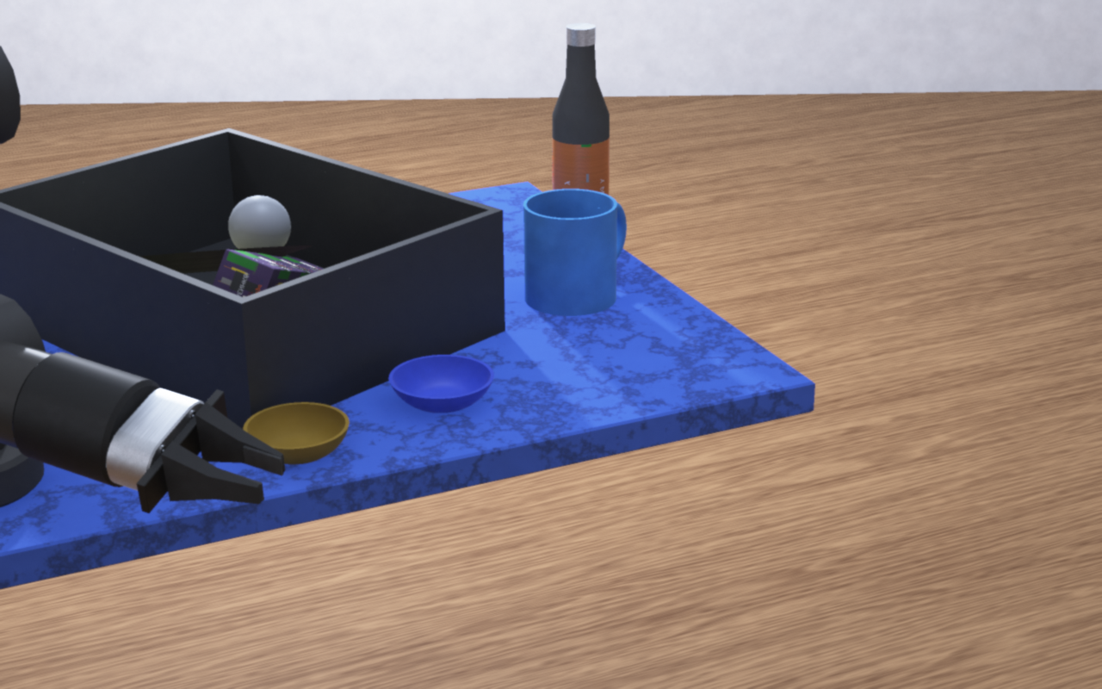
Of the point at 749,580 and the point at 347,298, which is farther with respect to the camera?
the point at 749,580

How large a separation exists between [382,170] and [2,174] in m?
0.91

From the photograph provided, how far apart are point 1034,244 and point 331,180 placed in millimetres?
2249

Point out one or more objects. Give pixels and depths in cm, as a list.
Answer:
- bowl [300,430]: 139.7 cm
- ball [259,223]: 154.5 cm

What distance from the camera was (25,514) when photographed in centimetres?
128.6

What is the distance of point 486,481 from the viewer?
138.7cm

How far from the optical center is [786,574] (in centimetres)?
237.4

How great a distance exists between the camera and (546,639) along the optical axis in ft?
7.32

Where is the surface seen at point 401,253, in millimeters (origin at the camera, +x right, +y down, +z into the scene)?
(-129, -78, 1471)

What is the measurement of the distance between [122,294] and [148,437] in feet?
1.49

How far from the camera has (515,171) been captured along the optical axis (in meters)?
4.05

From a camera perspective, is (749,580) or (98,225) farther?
(749,580)

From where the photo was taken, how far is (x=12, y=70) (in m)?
1.19

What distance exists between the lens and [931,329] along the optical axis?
10.384 ft

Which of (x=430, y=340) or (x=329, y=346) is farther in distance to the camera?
(x=430, y=340)

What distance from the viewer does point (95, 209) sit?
5.552 feet

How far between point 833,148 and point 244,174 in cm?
263.9

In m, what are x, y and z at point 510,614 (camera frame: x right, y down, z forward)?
(-0.055, 0.362, 2.286)
